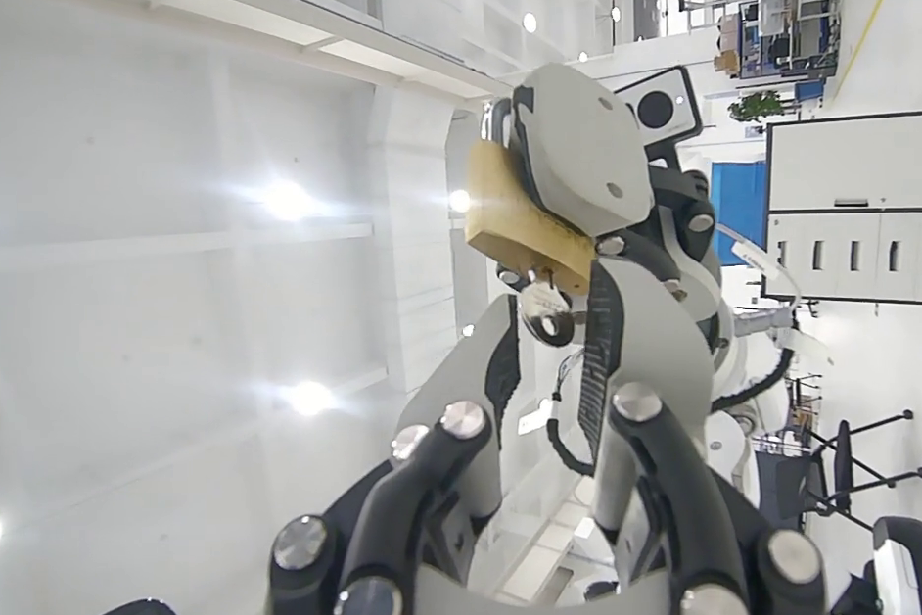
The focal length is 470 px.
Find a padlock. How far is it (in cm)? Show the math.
Pixel: (520, 213)
Opposite edges: (467, 173), (576, 291)
Span in pixels = sqrt((576 - 467)^2 + (291 - 173)^2) = 161 px
Physical span ≈ 5.4 cm
Distance = focal length * physical span / span in pixels = 470 * 5.4 / 161 = 15.8 cm
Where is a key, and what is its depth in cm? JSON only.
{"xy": [546, 312], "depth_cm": 15.6}
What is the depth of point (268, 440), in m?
3.381
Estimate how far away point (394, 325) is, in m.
4.178
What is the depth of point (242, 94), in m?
3.121
